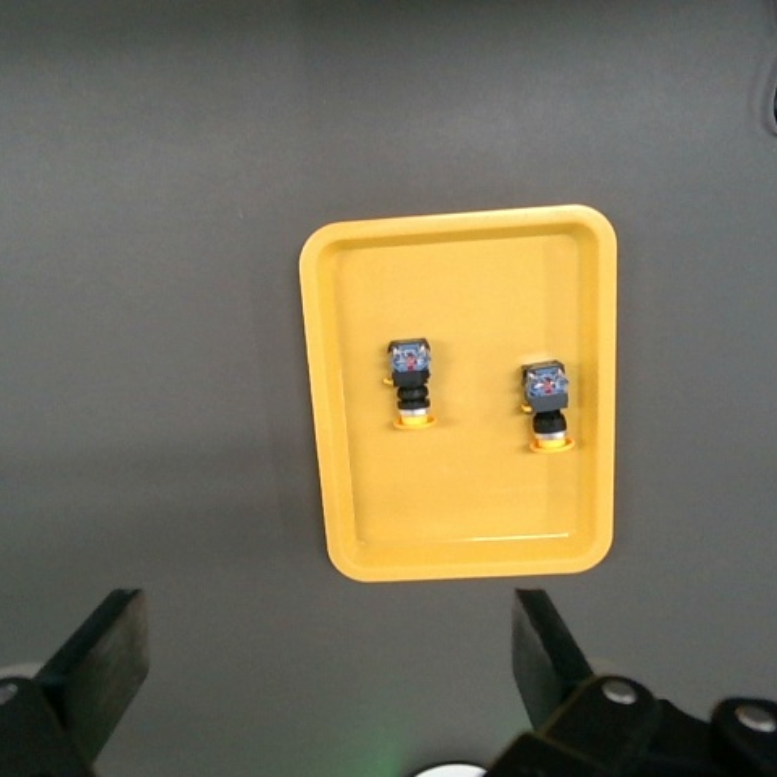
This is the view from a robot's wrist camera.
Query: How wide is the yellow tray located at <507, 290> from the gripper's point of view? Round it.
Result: About 27 centimetres, judging by the image.
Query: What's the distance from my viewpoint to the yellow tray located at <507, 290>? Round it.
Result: Roughly 56 centimetres.
